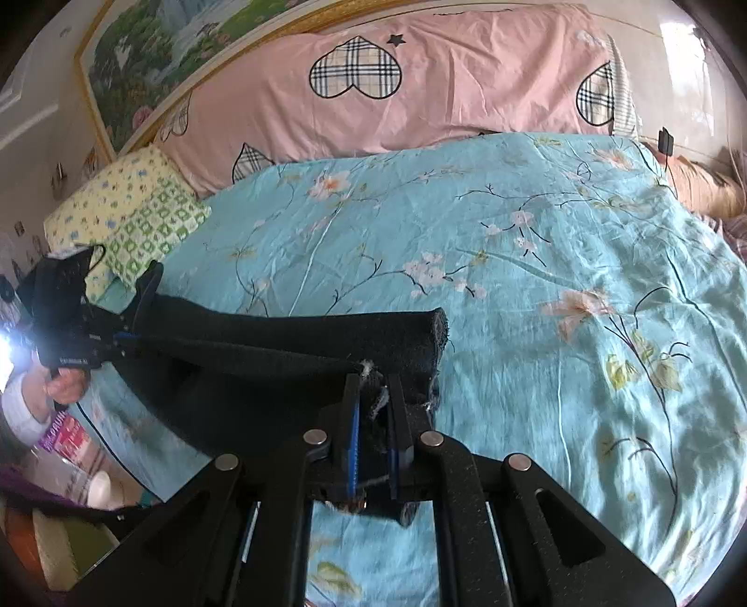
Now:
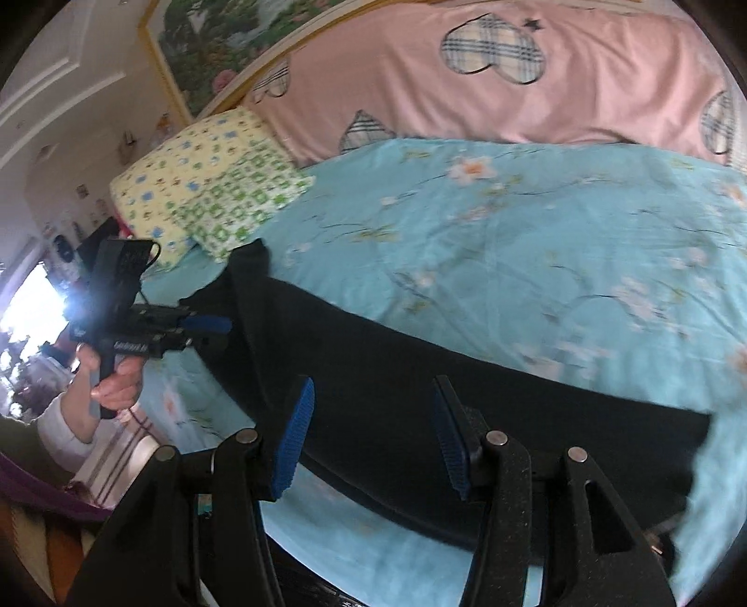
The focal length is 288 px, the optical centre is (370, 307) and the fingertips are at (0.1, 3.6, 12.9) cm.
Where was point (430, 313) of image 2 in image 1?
[258, 308]
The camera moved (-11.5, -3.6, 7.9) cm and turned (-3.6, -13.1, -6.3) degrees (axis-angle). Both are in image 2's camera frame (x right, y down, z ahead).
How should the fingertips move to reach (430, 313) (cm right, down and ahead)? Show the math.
Same point in image 1: (258, 308)
Lens distortion: too large to triangulate
Depth ≈ 27.4 cm
Right of the camera = (x - centre x) * depth / focal length = (430 - 370) * 27.4 / 288 = 5.7 cm
Down from the camera = (y - centre y) * depth / focal length = (313 - 307) * 27.4 / 288 = 0.6 cm
Offset = (right, down, depth) - fingertips = (5.7, 0.6, 27.4) - (0.1, 3.6, 12.9) = (5.6, -3.0, 14.5) cm
Would the fingertips close on that exact spot? no
